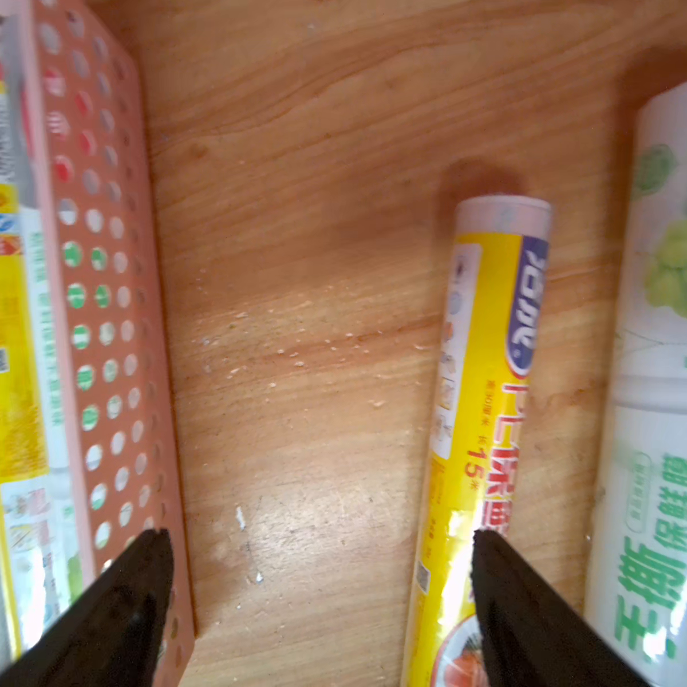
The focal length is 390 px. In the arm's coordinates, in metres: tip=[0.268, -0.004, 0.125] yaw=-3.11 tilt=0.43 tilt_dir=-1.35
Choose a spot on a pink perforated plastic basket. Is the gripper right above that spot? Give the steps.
Pink perforated plastic basket: at (82, 72)
Where the gripper would land: (349, 426)
Gap right in the picture ≈ -0.111 m
Gap up in the picture ≈ 0.151 m
Picture right, in the arm's axes = (cos(yaw), sin(yaw)) = (cos(-3.11), sin(-3.11)) = (-1.000, -0.032)
Picture up, in the arm's axes = (-sin(yaw), cos(yaw)) = (0.032, -1.000)
Move = gap right × picture right + gap up × picture up = -0.111 × (-1.000, -0.032) + 0.151 × (0.032, -1.000) = (0.116, -0.147) m
Goal = tip + move = (0.268, -0.004) + (0.116, -0.147) = (0.384, -0.151) m
Distance to move = √(0.116² + (-0.147)²) = 0.187 m
Lined up (within 0.02 m)? 0.187 ≥ 0.02, so no
